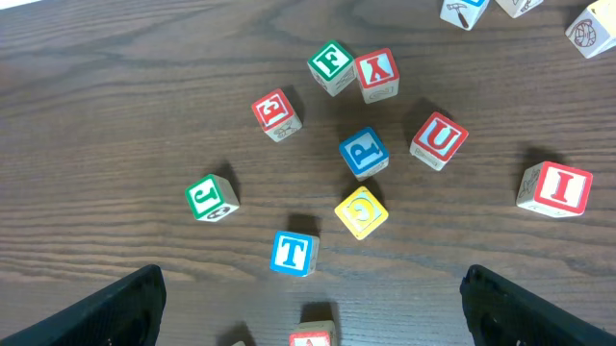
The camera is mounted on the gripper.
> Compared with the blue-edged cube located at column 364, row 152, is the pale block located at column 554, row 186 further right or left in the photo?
right
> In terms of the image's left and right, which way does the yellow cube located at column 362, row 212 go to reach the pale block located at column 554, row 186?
right
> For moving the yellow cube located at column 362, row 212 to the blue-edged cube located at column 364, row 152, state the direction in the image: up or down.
up
